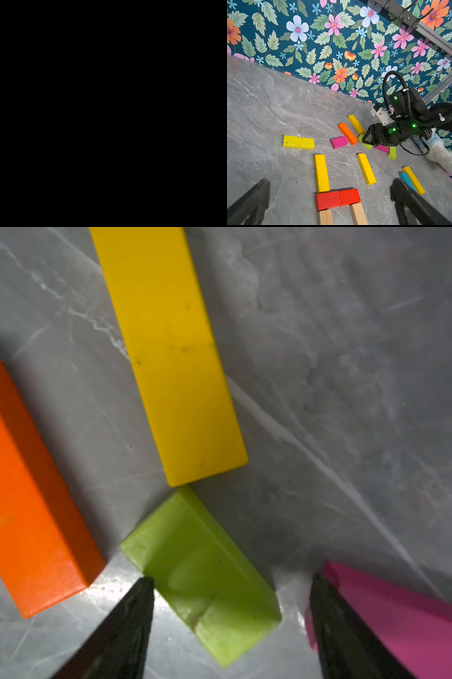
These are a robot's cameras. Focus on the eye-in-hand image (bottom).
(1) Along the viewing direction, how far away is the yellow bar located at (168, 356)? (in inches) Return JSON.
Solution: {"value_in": 3.5}
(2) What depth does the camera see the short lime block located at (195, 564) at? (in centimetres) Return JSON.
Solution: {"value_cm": 9.3}
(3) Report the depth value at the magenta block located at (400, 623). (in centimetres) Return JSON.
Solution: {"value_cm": 9.7}
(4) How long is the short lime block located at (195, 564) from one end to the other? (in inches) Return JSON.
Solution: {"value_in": 2.4}
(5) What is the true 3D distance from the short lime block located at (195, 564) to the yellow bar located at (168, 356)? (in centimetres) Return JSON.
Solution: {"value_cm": 7.0}
